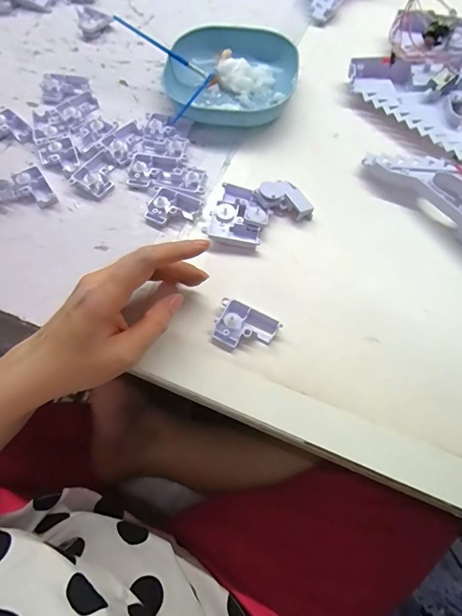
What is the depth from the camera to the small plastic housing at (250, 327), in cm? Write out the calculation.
Opposite edges: (222, 299), (280, 327)
Actual span across the view ≈ 5.2 cm
Span in pixels = √((280 − 222)² + (327 − 299)²) = 64 px
Focal length ≈ 370 px
Distance = focal length × actual span ÷ span in pixels = 370 × 5.2 ÷ 64 = 30.1 cm
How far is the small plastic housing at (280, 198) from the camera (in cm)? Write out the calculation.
Opposite edges: (255, 188), (313, 212)
Actual span across the view ≈ 5.8 cm
Span in pixels = √((313 − 255)² + (212 − 188)²) = 63 px
Distance = focal length × actual span ÷ span in pixels = 370 × 5.8 ÷ 63 = 34.1 cm
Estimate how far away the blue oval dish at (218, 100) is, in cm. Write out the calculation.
Opposite edges: (162, 77), (298, 77)
Actual span across the view ≈ 15.2 cm
Span in pixels = 298 − 162 = 136 px
Distance = focal length × actual span ÷ span in pixels = 370 × 15.2 ÷ 136 = 41.4 cm
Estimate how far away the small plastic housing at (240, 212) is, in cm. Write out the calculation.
Opposite edges: (249, 189), (227, 244)
Actual span across the view ≈ 5.5 cm
Span in pixels = √((249 − 227)² + (244 − 189)²) = 59 px
Distance = focal length × actual span ÷ span in pixels = 370 × 5.5 ÷ 59 = 34.5 cm
